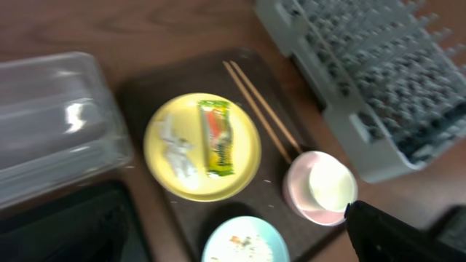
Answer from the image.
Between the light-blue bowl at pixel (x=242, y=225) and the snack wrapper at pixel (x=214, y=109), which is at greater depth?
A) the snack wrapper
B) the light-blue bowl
A)
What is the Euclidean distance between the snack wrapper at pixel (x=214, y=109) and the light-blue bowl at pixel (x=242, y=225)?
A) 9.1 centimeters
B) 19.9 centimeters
B)
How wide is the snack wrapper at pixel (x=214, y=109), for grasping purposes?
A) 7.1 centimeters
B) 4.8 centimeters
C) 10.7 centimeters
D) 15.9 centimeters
B)
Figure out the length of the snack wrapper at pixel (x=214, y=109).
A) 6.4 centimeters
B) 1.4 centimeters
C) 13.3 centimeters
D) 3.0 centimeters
C)
